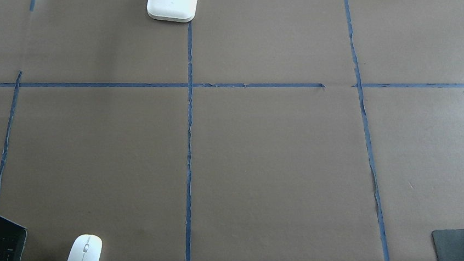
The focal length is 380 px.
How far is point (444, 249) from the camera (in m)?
0.78
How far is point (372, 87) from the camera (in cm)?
89.7
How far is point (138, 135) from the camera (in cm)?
85.5
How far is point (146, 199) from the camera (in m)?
0.80
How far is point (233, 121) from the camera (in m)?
0.87
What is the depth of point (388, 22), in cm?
97.1
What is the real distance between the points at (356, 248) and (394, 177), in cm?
17.6
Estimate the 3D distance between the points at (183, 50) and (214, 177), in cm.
32.2
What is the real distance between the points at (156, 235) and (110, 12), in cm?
56.5
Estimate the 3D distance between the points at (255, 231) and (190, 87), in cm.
35.4
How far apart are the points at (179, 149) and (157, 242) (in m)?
0.20
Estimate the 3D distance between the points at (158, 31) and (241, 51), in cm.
21.0
